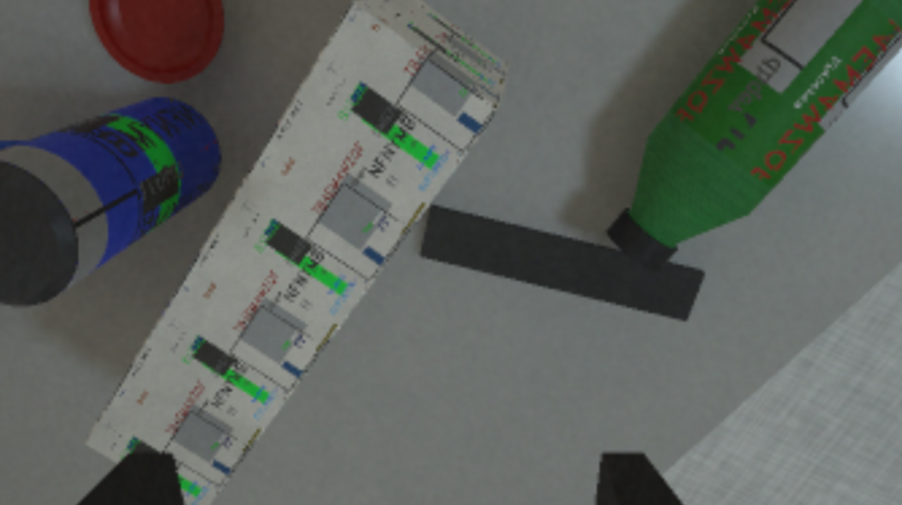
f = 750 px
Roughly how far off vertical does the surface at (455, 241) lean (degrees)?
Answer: 90
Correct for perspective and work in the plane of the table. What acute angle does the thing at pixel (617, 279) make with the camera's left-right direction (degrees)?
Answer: 12
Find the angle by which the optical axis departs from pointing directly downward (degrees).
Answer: 22
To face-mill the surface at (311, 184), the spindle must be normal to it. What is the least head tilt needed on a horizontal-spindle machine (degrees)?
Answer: 90
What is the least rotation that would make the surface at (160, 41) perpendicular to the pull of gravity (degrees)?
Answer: 1
